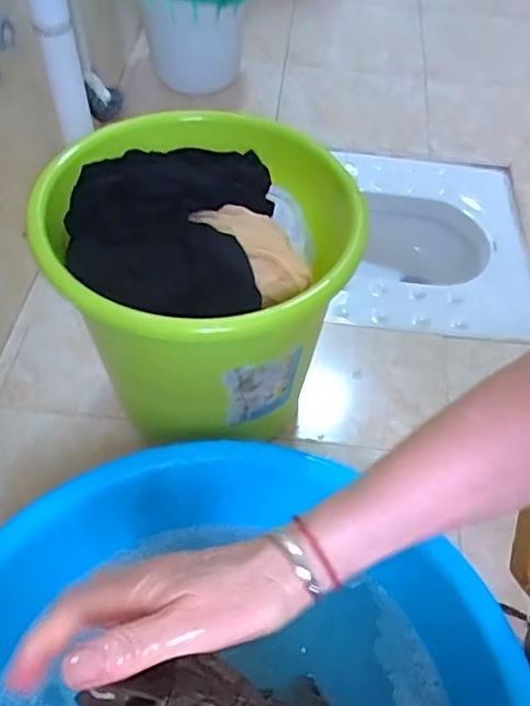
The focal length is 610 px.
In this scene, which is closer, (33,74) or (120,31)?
(33,74)

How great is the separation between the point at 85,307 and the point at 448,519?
13.79 inches

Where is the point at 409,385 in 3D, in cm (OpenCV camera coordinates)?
(19.5, 4.5, 81.4)

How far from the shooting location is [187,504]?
24.04 inches

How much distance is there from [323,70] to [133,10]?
38.3 cm

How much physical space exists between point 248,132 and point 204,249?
192mm

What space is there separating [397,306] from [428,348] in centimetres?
10.3

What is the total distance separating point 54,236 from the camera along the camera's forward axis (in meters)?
0.58

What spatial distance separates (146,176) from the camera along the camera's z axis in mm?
609

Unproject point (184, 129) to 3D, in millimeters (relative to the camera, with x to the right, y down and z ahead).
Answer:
(-85, -237, 668)

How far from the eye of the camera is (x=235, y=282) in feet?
1.71

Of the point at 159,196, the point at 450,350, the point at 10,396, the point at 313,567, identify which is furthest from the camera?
the point at 450,350

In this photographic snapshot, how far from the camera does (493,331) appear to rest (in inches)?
38.33

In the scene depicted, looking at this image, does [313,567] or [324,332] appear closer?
[313,567]

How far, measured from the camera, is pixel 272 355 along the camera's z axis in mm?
587

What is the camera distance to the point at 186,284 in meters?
0.52

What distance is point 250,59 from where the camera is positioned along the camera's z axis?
1.19m

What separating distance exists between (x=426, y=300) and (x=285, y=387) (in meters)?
0.37

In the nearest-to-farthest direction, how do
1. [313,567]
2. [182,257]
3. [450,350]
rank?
[313,567] → [182,257] → [450,350]

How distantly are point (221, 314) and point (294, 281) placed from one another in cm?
9.0

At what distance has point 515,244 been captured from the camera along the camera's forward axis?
40.56 inches

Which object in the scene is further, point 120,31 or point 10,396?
point 120,31

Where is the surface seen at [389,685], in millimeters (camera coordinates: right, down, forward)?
(115, 309, 547)
